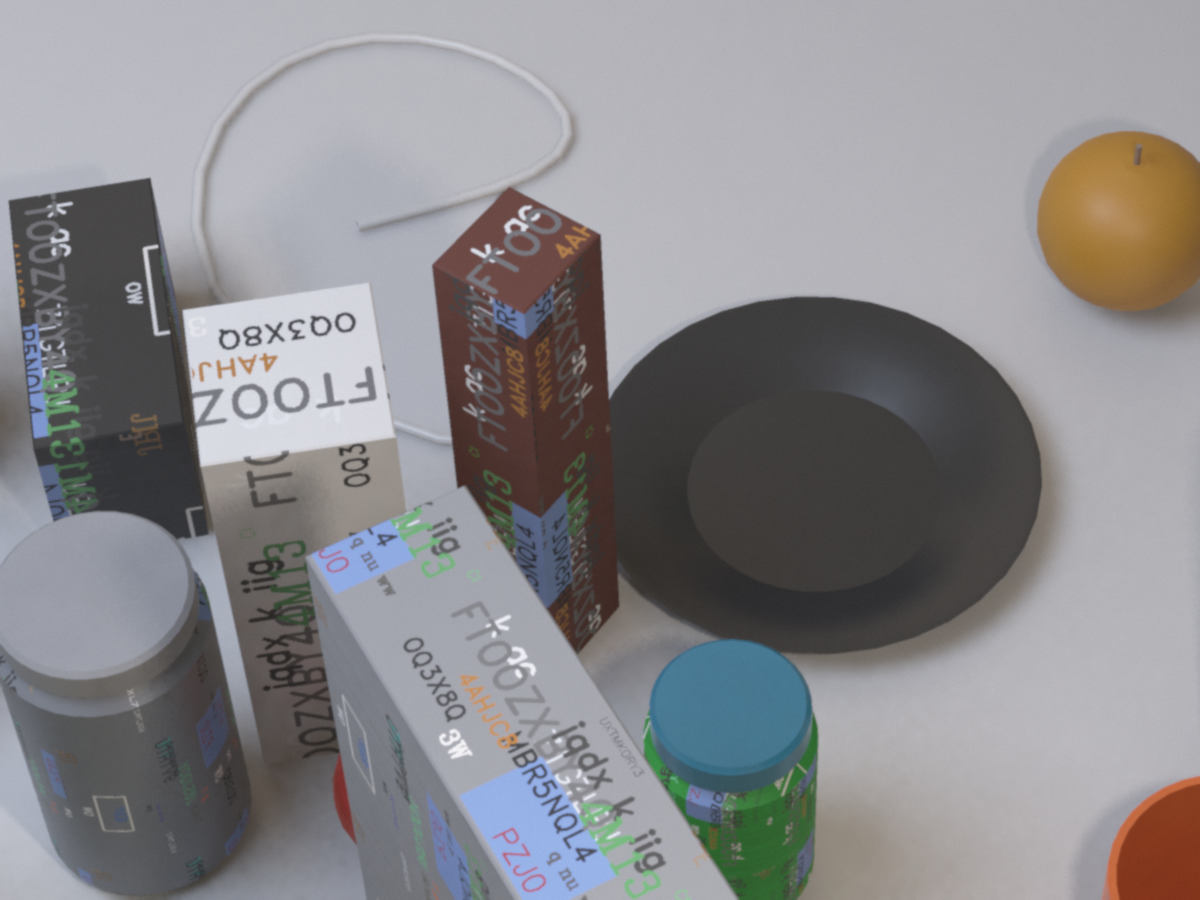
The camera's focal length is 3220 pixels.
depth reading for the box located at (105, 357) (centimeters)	125
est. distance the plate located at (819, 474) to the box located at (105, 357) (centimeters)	29
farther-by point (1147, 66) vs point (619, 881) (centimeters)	59
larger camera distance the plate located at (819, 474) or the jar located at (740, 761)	plate
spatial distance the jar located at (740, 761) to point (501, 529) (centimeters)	15
